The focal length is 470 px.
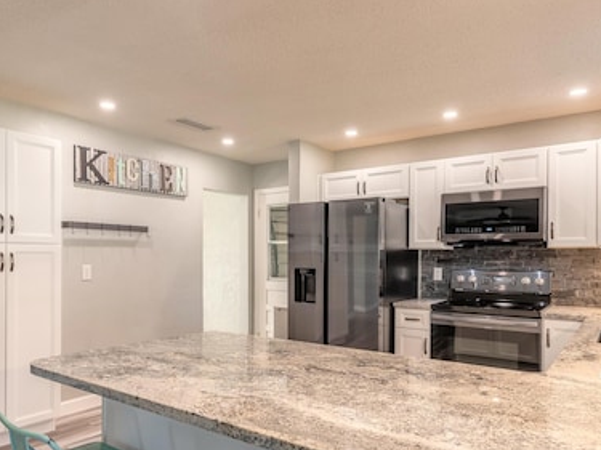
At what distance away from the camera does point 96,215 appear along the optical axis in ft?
12.9

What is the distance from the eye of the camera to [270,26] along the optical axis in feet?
7.80

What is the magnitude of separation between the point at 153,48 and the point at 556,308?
330 centimetres

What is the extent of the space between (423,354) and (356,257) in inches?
36.8

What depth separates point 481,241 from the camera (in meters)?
3.70

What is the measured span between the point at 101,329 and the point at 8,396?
0.98 meters

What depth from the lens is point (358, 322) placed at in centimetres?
382

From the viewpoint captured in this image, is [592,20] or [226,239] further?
[226,239]

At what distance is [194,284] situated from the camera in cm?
479

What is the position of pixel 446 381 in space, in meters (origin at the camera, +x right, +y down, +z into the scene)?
(0.42, 0.46, 1.35)

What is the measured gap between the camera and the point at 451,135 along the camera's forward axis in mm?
4372

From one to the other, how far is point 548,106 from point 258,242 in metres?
3.20

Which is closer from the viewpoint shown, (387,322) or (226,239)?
(387,322)

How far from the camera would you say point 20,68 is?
9.28 feet

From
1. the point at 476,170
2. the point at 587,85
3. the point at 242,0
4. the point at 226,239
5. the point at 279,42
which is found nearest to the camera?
the point at 242,0

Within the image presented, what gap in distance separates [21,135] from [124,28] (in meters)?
1.33

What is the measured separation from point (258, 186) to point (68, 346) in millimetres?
2813

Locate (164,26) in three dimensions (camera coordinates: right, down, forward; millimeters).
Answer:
(-680, -977, 2361)

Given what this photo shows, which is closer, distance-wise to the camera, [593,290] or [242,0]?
[242,0]

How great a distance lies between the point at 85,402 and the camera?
3.71 metres

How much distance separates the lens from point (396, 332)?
12.3 ft

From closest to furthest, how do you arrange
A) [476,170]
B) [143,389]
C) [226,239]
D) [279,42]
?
[143,389] < [279,42] < [476,170] < [226,239]

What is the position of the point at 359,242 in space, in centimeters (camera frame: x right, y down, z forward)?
(48, 16, 390)
